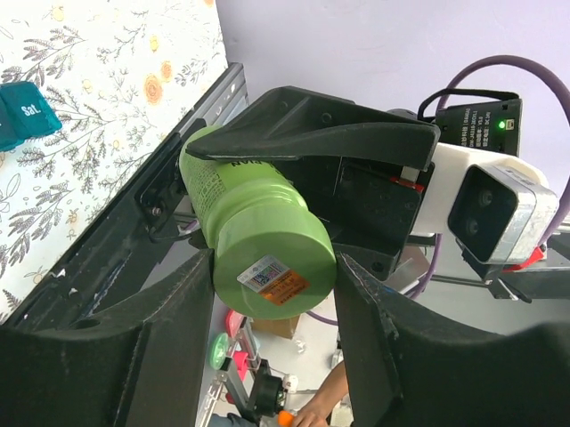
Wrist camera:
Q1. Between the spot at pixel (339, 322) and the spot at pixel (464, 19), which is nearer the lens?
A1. spot at pixel (339, 322)

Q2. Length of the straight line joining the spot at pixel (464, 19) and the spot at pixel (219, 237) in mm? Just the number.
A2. 590

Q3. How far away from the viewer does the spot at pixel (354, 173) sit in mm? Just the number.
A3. 212

